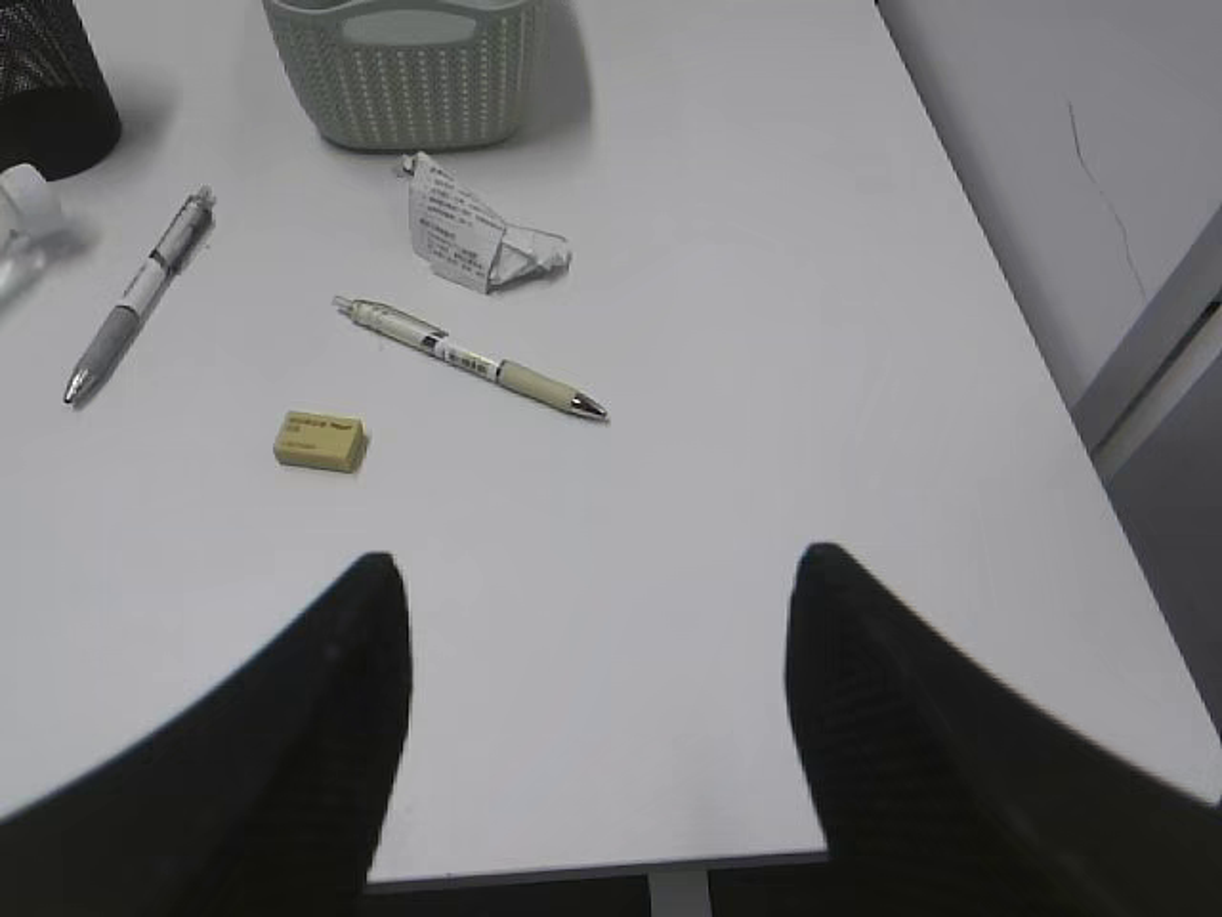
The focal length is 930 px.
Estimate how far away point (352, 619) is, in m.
0.097
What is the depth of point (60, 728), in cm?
32.8
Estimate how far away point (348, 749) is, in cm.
9.4
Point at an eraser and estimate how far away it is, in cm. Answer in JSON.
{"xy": [316, 440], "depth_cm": 39.6}
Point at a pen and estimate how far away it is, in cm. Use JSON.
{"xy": [375, 316], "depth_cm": 44.6}
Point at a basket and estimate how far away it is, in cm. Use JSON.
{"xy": [388, 75], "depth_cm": 48.4}
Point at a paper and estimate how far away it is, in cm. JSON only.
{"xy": [468, 243], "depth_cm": 46.0}
